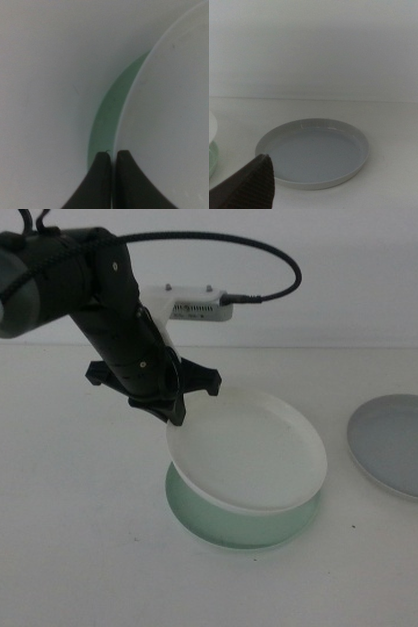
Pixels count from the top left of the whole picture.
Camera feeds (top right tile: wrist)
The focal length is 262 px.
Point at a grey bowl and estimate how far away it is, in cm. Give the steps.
Position in the image: (312, 153)
Edges: (255, 154), (368, 154)
Apparent span = 368 − 255 = 113 px
Physical span ≈ 18.6 cm
Depth = focal length × physical span / apparent span = 262 × 18.6 / 113 = 43.1 cm
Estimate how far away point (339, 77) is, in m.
0.63
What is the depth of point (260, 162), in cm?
10.5
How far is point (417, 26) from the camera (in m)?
0.57
